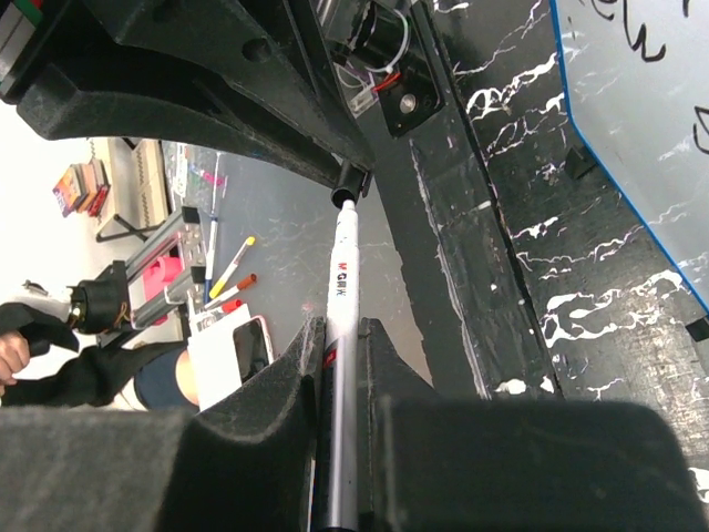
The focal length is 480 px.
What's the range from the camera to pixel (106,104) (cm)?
Approx. 13.2 centimeters.
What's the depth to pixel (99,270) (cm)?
Approx. 212.5 centimeters.
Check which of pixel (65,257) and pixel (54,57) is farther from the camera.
Pixel (65,257).
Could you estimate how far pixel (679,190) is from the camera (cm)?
Approx. 23.7 centimeters.
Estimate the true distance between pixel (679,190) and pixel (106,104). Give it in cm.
Approx. 25.4 centimeters.
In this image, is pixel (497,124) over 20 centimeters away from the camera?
Yes.
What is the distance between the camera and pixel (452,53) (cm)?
Approx. 47.6 centimeters.
